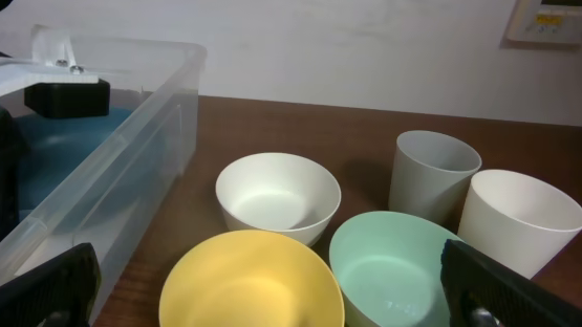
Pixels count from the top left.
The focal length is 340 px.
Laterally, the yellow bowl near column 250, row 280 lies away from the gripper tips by 1.1 cm left.
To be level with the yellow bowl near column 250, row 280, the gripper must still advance 13.3 cm.
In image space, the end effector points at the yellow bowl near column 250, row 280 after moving down.
